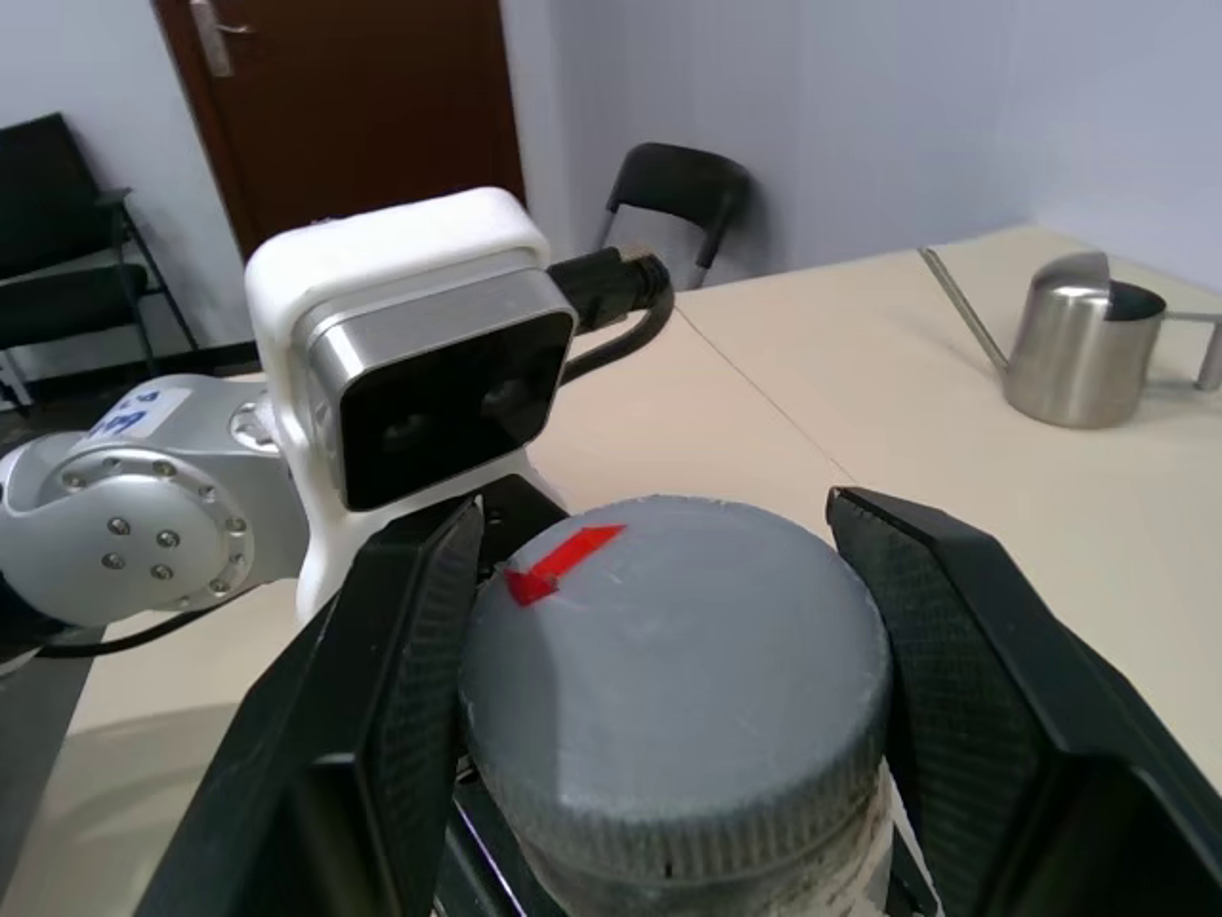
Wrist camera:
Determine whether the lid at (676, 715) is narrower than 7.9 centimeters.
a. No
b. Yes
b
